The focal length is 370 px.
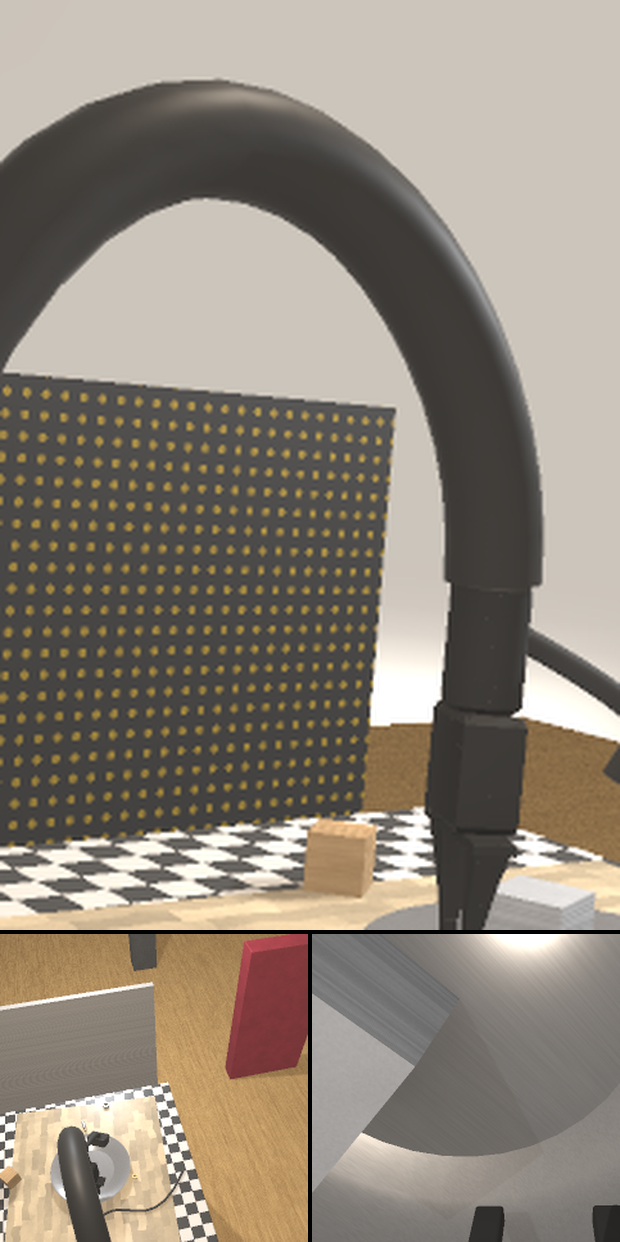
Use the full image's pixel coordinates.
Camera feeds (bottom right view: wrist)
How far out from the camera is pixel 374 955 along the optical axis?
0.10 metres

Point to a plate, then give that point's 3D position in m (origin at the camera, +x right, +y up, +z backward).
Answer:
[580,1066], at (0.037, 0.007, -0.117)

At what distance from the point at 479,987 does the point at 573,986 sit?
0.03 meters

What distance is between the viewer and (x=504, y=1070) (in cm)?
12.2

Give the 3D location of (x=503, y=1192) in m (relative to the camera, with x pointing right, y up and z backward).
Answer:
(0.015, -0.040, -0.141)

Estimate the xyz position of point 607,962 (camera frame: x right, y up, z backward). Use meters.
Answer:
(0.040, 0.036, -0.101)

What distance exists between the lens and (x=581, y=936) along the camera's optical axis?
0.325 feet

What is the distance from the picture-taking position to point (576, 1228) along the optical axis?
0.441 feet

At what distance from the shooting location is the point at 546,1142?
0.437ft

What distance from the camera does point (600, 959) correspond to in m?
0.10

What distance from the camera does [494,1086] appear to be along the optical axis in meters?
0.13

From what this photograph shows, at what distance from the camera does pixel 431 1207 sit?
148 millimetres
